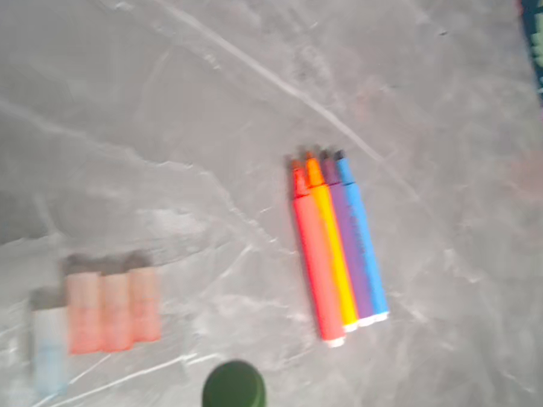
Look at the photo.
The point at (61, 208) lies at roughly 20 cm from the camera.
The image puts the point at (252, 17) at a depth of 30 cm.
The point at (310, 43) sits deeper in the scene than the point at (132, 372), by 13 cm.
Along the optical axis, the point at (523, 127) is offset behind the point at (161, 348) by 32 cm.
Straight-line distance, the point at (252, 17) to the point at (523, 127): 41 cm.
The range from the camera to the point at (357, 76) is 36 cm.
